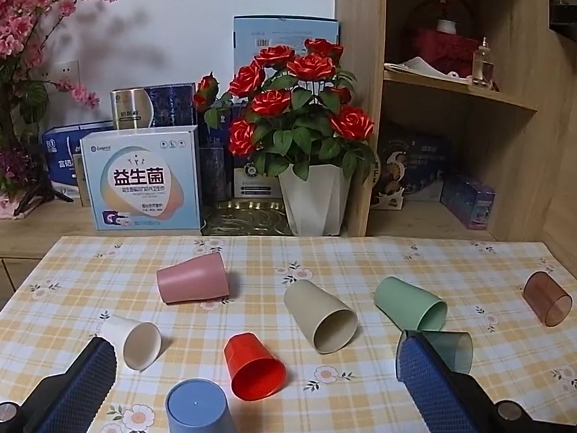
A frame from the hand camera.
[request] To tow the green cup at pixel <410, 303> closer to the centre of the photo, which side of it should the rope be tied to, left or right?
[reply] Left.
[request] Counting sideways only, which of the pink cup at pixel <193, 278> or the green cup at pixel <410, 303> sits farther from the right side of the frame?
[reply] The pink cup.
[request] Moving from the beige cup at pixel <319, 317> to the blue cup at pixel <202, 430>, does the horizontal pixel coordinate increase?
[reply] No.
[request] If the white cup at pixel <133, 341> and the blue cup at pixel <202, 430> were towed in a line straight toward the camera, would the blue cup at pixel <202, 430> be in front?
[reply] Yes.
